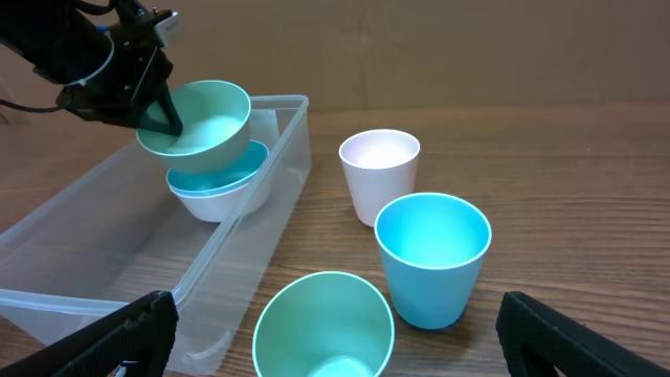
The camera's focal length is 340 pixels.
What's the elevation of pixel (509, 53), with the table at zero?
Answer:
8 cm
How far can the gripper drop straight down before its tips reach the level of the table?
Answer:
16 cm
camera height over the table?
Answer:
25 cm
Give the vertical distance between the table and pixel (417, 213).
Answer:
7 cm
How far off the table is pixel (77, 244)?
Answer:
6 cm
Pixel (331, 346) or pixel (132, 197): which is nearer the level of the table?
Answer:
pixel (331, 346)
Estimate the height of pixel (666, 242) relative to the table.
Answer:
0 cm
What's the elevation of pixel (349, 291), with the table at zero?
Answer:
7 cm
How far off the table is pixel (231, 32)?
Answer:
15 cm
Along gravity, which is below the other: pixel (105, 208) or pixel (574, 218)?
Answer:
pixel (574, 218)
